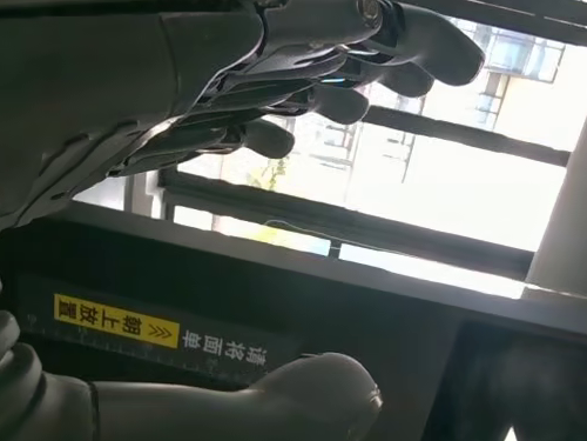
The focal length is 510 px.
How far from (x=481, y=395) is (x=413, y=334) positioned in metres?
0.063

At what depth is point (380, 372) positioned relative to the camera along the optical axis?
32.1cm

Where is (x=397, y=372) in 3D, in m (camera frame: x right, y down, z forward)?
(0.068, 0.098, 0.319)

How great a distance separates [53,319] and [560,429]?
1.136ft

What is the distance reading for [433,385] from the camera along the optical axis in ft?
1.042

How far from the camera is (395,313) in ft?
1.009

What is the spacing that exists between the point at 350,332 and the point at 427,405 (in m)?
0.074

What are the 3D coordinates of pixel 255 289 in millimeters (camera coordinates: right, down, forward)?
(-23, 44, 318)

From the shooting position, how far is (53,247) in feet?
1.096

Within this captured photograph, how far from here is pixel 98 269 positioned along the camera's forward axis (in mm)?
333

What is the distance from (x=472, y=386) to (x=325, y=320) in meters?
0.105

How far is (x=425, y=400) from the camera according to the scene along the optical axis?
12.67 inches

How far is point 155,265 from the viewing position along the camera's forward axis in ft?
1.067

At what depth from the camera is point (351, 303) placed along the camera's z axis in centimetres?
31.1

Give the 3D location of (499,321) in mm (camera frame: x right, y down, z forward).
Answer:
(127, 62, 299)

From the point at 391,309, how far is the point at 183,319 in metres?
0.135

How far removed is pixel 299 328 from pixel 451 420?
119 mm

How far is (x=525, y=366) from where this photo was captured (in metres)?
0.304
